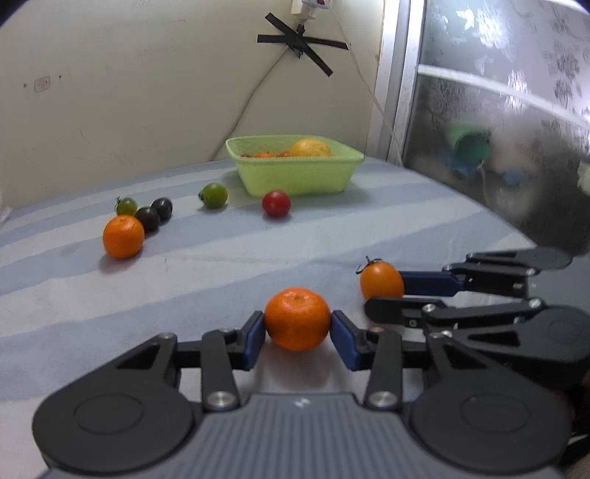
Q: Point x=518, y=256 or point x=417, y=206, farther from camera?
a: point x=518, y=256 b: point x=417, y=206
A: b
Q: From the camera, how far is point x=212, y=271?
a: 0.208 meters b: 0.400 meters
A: a
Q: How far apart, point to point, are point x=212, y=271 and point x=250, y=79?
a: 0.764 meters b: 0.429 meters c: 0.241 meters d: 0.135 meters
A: b
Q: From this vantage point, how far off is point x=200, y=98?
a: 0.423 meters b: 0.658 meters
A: a
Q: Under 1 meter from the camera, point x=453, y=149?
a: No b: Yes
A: b
